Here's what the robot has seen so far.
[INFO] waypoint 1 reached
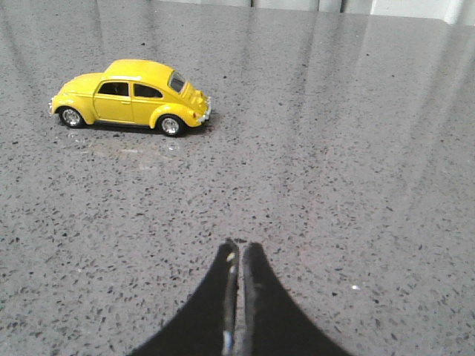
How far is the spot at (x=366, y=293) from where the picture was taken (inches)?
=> 6.4
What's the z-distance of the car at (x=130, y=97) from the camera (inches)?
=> 9.8
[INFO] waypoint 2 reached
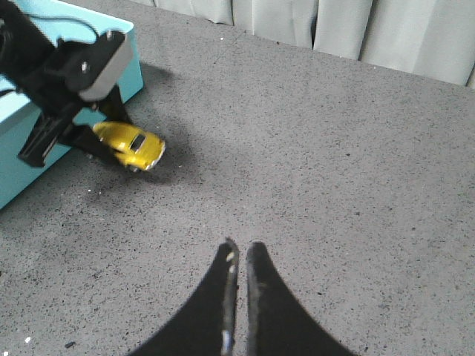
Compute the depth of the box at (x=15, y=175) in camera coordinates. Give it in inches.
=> 17.1
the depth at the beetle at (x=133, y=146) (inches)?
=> 16.3
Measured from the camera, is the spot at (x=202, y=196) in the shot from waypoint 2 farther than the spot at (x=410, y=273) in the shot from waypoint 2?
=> Yes
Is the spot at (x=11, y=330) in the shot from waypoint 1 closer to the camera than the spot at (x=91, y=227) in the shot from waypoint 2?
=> Yes
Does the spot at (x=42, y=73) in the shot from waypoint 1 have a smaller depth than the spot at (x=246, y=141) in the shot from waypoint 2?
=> Yes
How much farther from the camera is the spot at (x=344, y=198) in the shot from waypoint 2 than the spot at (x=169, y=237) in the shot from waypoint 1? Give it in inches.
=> 9.9
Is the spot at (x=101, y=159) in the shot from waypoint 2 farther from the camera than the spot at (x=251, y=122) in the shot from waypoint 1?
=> Yes
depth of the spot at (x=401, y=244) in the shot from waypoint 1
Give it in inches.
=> 7.4
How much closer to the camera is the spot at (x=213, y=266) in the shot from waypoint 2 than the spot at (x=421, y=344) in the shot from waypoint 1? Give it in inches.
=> 2.0
